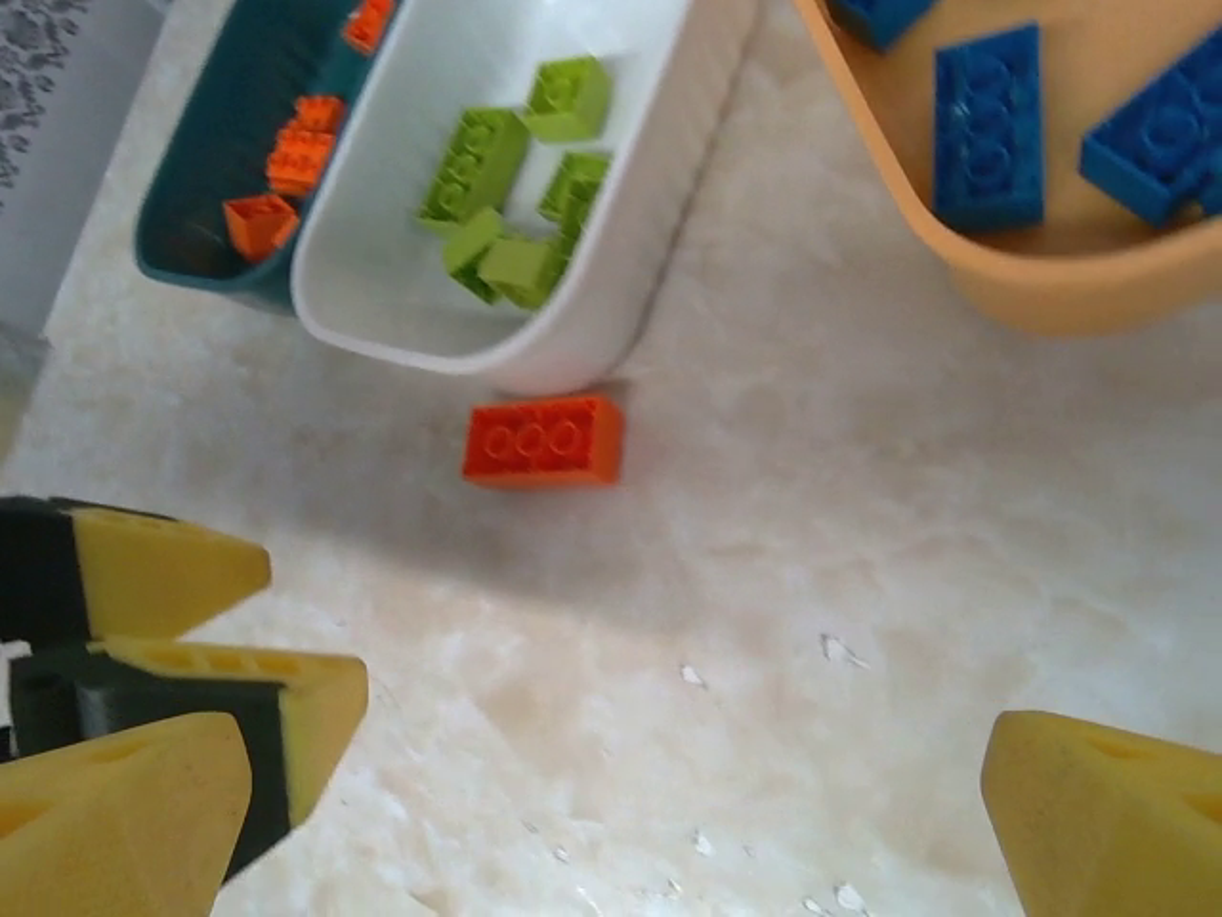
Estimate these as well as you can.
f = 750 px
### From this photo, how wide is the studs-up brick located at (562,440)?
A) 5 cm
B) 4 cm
B

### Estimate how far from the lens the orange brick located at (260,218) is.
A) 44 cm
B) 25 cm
A

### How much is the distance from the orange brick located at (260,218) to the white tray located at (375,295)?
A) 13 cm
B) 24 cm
A

